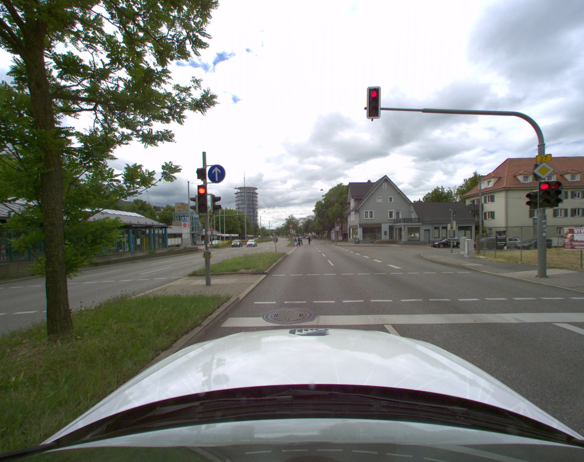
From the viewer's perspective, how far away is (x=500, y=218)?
38.6 meters

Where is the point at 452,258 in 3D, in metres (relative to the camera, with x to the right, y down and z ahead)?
(9.91, 1.65, 14.41)

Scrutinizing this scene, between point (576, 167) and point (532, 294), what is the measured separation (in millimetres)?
55858

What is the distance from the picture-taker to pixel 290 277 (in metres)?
9.36

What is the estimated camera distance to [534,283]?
7193mm

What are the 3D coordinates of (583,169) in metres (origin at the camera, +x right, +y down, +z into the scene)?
(49.98, -10.46, 39.05)

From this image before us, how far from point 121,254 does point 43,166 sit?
71.5ft

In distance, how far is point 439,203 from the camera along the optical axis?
4116cm

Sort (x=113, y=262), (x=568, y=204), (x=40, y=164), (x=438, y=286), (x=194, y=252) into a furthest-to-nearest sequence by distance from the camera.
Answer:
(x=568, y=204) → (x=194, y=252) → (x=113, y=262) → (x=438, y=286) → (x=40, y=164)

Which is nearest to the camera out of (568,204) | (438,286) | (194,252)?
(438,286)

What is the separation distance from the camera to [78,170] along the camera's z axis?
143 inches

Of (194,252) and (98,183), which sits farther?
(194,252)

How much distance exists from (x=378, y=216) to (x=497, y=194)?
65.5 ft

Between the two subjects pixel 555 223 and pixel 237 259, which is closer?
pixel 237 259

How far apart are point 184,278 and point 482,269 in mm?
12317

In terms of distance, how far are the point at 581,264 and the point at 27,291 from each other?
20.0 m

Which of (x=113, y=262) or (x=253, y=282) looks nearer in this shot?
(x=253, y=282)

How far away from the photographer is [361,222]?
42954 millimetres

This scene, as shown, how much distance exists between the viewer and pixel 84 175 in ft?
12.5

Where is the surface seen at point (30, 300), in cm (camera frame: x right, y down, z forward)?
(-726, 194, 717)

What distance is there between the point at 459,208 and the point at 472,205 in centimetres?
500

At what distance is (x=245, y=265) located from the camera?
11217 mm

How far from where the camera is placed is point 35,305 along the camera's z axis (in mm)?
6494
